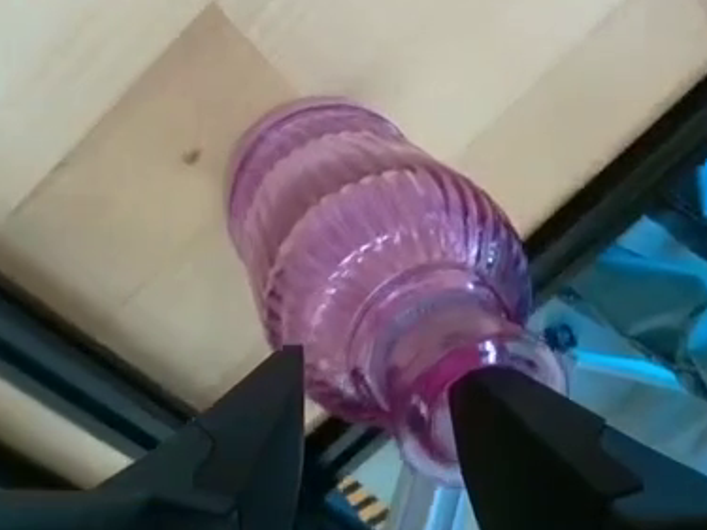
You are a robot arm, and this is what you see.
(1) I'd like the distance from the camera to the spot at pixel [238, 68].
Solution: 18.9 centimeters.
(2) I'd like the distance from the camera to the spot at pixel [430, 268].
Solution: 12.9 centimeters.
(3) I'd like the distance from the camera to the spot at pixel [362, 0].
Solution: 19.1 centimeters.
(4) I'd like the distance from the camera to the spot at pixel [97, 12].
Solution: 17.2 centimeters.
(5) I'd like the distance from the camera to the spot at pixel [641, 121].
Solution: 23.9 centimeters.
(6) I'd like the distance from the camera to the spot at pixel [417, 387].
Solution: 11.1 centimeters.
